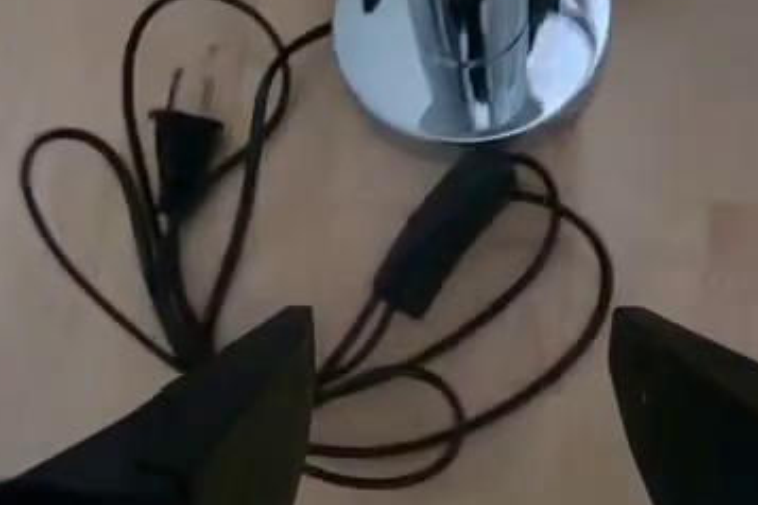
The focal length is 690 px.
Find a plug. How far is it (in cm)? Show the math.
Position in the image: (190, 130)
Edge pixels: (156, 142), (221, 136)
Size in the image = √((221 - 156)² + (142 - 136)²) = 65 px
Actual size ≈ 2.5 cm
Depth = focal length · actual size / size in the image = 690 · 2.5 / 65 = 26.5 cm
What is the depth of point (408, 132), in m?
0.246
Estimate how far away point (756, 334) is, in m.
0.220
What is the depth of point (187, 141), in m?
0.264
